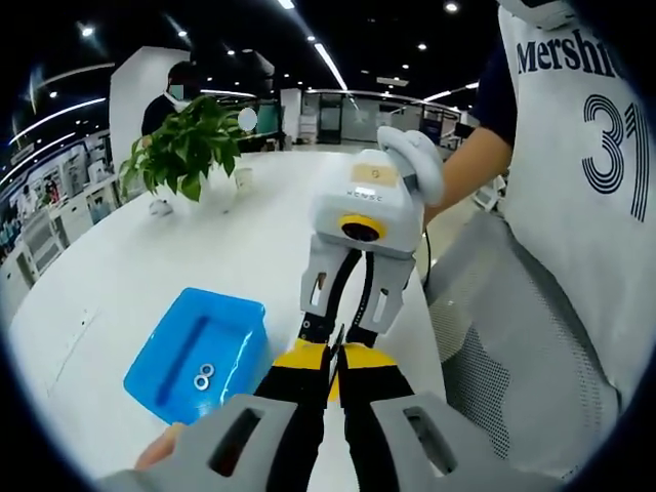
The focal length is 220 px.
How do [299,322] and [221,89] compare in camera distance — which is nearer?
[299,322]

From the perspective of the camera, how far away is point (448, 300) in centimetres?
30.6

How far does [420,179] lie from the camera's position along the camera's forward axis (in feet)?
0.382

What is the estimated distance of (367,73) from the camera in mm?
4135

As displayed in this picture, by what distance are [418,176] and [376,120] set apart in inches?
252.90

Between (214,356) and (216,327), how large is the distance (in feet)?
0.152

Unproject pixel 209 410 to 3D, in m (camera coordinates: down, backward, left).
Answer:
(0.171, -0.150, 0.128)

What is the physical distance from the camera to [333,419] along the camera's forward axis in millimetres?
165

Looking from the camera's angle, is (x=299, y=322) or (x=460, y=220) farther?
(x=460, y=220)

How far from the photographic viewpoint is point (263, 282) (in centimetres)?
33.7

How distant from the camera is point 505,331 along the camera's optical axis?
18.6 cm

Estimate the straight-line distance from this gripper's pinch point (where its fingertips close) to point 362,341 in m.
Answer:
0.039

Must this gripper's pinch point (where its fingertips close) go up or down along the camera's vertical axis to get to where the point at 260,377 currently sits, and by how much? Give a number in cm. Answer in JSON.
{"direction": "down", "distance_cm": 8.8}

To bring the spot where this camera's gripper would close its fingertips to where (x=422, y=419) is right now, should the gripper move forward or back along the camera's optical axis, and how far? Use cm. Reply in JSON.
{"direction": "back", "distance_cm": 7.1}

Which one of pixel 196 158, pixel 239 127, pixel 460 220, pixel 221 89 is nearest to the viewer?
pixel 196 158

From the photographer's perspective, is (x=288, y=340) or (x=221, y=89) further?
(x=221, y=89)

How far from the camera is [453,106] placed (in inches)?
183.02

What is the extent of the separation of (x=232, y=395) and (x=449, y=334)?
0.979 ft

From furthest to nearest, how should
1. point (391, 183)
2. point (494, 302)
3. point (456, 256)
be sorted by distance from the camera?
point (456, 256)
point (494, 302)
point (391, 183)

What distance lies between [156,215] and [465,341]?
0.876 meters

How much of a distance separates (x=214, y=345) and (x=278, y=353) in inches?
3.31

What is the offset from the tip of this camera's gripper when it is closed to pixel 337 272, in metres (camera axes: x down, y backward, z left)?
(-0.039, -0.051, -0.001)

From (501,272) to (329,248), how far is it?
0.790 feet

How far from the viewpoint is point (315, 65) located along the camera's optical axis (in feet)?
12.552

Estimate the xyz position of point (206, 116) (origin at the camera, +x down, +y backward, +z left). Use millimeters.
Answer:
(-353, -433, 340)

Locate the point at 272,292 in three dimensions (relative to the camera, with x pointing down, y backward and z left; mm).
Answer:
(71, -320, 93)

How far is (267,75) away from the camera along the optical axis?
4.381 feet
